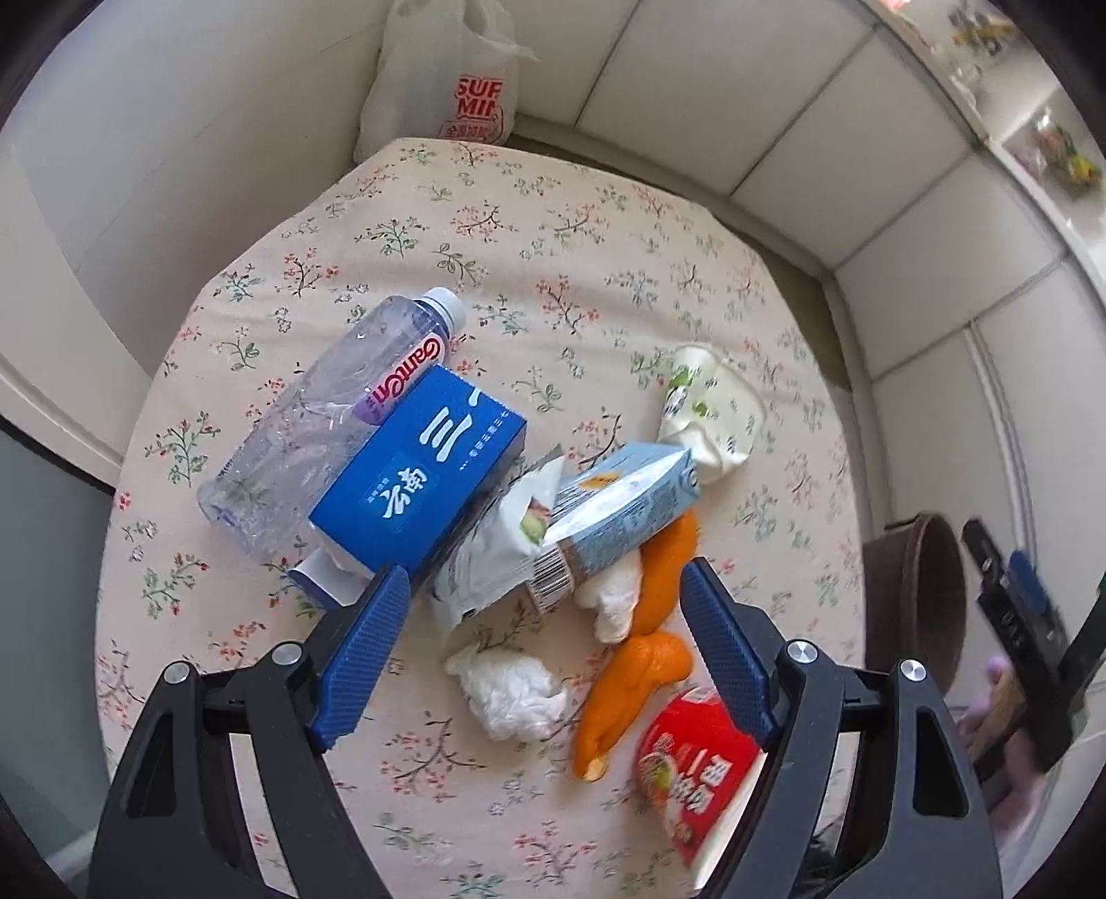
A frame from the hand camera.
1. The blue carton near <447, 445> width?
5.7 cm
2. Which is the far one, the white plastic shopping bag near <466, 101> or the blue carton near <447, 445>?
the white plastic shopping bag
